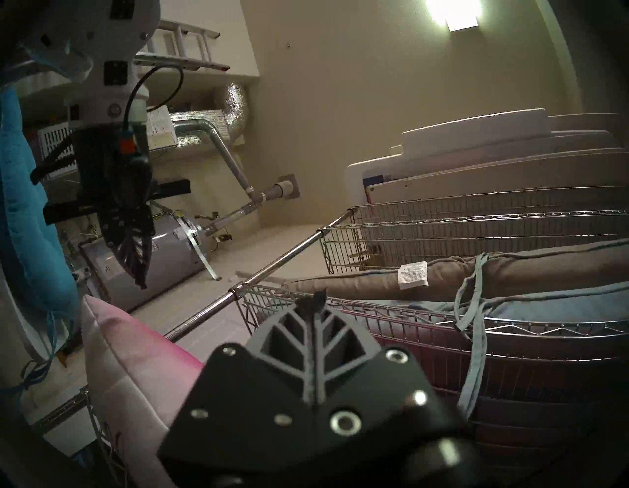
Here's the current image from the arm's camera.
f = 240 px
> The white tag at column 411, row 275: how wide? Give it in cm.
About 5.2 centimetres, judging by the image.
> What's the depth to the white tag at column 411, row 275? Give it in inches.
16.6 inches from the camera.
